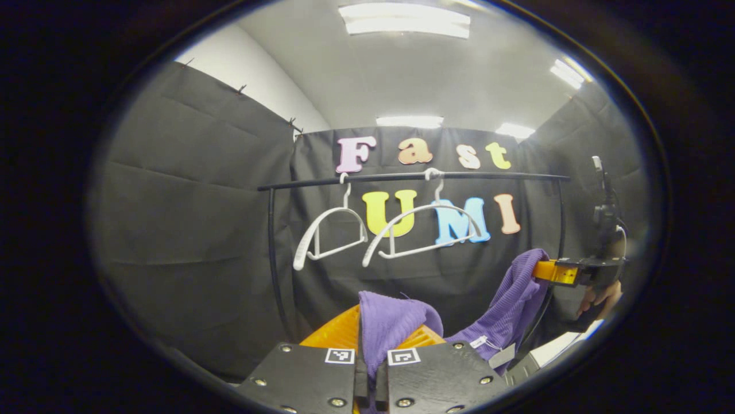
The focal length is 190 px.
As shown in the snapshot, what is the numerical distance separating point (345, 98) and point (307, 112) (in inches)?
26.92

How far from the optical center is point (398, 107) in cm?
260.0

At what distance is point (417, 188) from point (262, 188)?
864mm

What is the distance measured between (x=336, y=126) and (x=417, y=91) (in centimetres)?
175.1

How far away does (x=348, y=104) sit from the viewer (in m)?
2.592

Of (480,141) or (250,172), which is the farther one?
(480,141)

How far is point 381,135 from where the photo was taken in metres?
1.258

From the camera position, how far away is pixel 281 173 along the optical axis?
3.771 ft

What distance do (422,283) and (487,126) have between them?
3.292 m

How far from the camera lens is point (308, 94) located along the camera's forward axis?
2.284m

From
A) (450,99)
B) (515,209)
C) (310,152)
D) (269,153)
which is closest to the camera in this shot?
(515,209)

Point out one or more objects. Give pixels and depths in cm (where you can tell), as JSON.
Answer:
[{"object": "black rail", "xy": [413, 177], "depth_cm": 42.4}, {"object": "purple ribbed garment", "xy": [505, 313]}]

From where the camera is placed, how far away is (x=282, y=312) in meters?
0.496

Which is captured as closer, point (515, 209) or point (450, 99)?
point (515, 209)

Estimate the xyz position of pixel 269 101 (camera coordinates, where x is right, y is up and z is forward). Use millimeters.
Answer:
(-1072, 1337, 1459)

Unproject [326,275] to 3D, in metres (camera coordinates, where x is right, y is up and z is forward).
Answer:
(-0.220, -0.406, 0.918)

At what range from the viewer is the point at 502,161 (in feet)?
3.289
